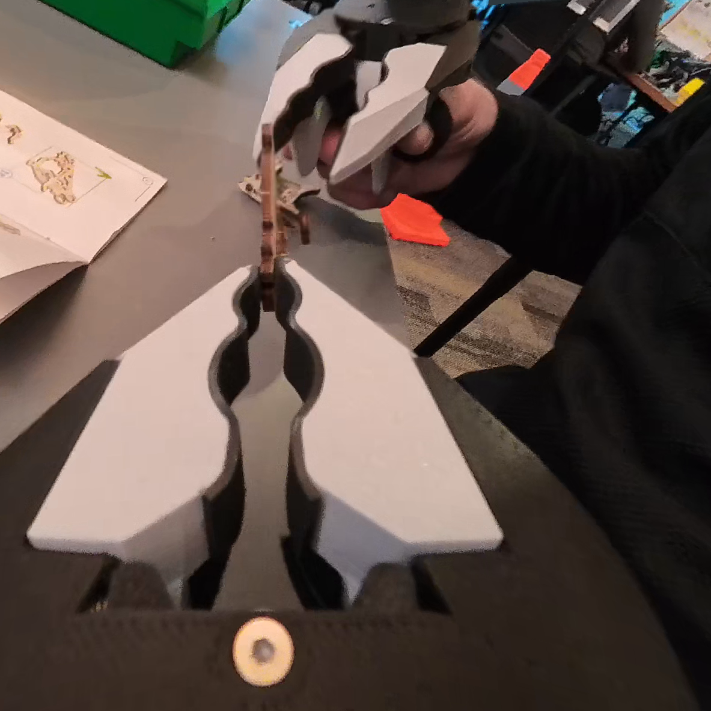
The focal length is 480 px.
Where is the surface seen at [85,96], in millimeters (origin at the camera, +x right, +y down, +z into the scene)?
(-178, -170, 276)

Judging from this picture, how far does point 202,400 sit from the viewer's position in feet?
0.271

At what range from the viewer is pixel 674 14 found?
2946mm

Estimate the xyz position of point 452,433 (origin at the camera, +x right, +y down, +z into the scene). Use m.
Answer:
(0.014, 0.012, 0.085)

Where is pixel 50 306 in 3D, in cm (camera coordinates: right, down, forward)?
(-13.1, -2.1, 18.3)

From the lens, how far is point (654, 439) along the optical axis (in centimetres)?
22.7

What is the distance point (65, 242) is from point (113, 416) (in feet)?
0.564

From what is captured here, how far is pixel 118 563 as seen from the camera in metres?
0.059

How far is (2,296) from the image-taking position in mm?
152

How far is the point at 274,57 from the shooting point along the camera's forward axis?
1.578 feet

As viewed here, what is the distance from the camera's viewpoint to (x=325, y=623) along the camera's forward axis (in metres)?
0.054

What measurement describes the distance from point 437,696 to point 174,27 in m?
0.420

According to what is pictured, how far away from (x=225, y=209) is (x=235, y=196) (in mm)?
18

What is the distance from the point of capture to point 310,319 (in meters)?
0.106

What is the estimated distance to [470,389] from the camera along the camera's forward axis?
0.390 metres
